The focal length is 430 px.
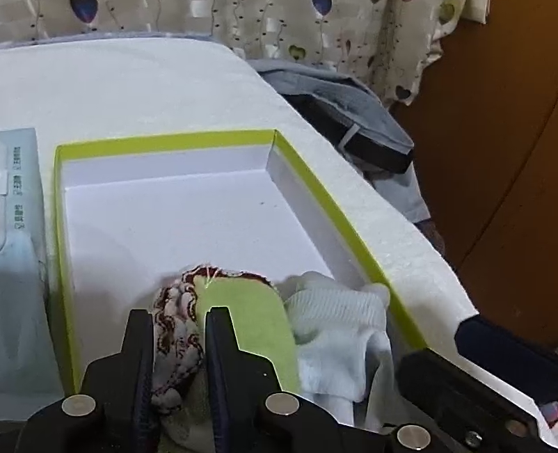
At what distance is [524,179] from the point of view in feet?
2.679

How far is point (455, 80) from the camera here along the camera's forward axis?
898mm

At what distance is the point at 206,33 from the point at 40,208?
59.7 cm

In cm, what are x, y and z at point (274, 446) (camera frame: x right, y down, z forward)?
(0.1, 4.1, 7.3)

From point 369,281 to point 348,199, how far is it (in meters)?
0.103

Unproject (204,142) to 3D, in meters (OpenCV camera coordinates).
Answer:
(-0.048, -0.055, 0.276)

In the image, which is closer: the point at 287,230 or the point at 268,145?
the point at 287,230

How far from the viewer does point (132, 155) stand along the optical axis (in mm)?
256

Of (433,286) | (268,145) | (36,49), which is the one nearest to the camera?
(433,286)

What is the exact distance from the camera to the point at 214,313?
11.5 cm

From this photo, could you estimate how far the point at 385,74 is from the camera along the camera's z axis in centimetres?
93.9

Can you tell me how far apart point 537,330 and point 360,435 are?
980 mm

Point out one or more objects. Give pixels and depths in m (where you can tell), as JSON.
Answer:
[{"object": "green red-trimmed sock", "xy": [259, 330]}, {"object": "lime-edged white cardboard box", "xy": [325, 196], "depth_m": 0.258}]

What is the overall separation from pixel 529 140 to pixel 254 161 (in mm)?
749

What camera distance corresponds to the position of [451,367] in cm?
12.6

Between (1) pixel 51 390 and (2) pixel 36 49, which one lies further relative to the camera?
(2) pixel 36 49

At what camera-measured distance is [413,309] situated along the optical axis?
0.253 meters

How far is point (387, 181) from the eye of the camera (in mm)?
673
